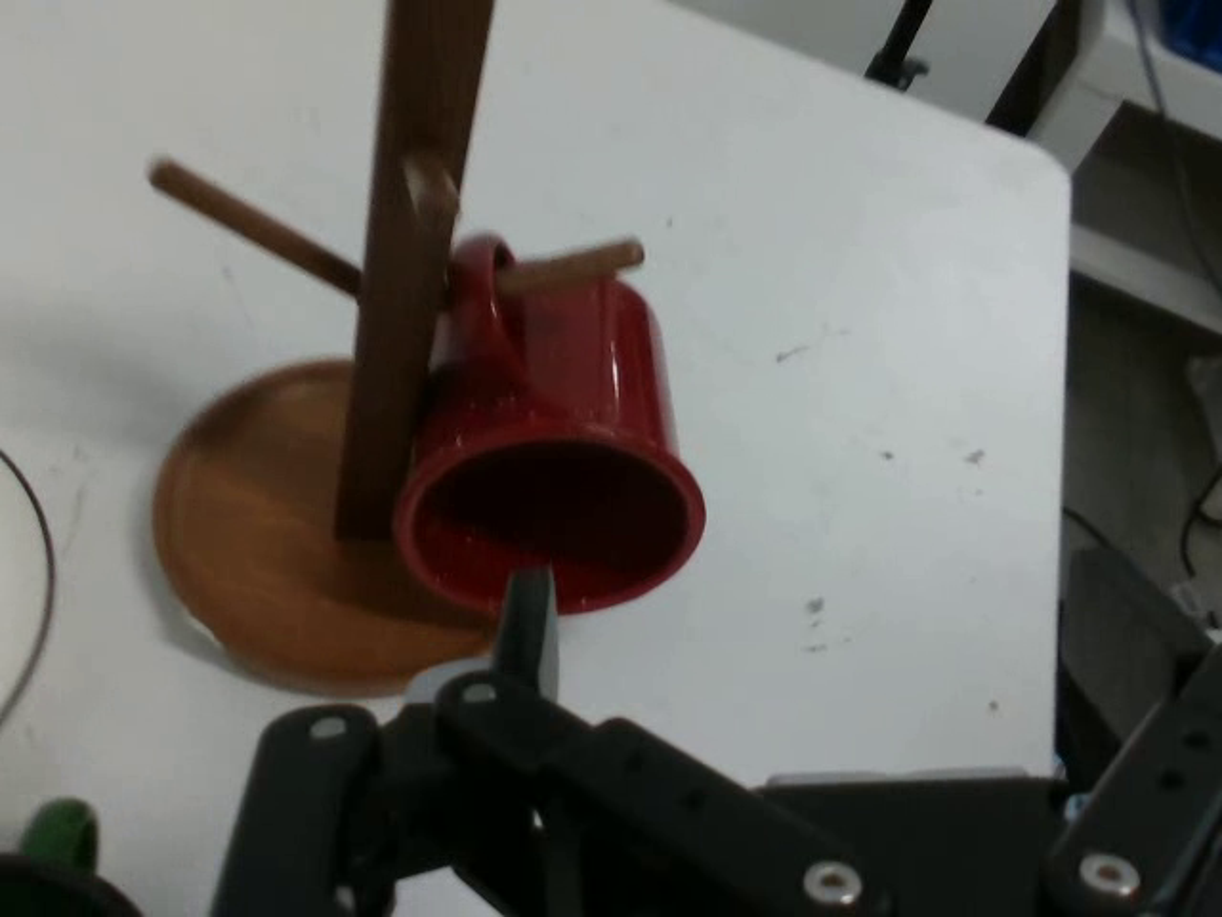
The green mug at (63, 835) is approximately 2 cm in width.
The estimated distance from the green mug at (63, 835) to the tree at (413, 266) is 18 cm.
